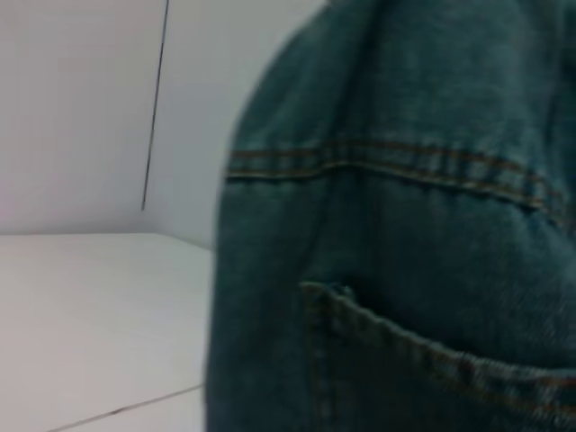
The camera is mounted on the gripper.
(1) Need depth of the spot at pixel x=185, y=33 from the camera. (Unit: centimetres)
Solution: Approximately 111.0 centimetres
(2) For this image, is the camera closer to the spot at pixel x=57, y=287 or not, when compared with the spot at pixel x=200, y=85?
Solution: Yes
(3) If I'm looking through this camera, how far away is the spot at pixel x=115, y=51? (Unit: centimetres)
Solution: Approximately 105.6 centimetres
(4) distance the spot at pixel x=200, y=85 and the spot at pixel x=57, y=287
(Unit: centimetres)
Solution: Approximately 54.2 centimetres
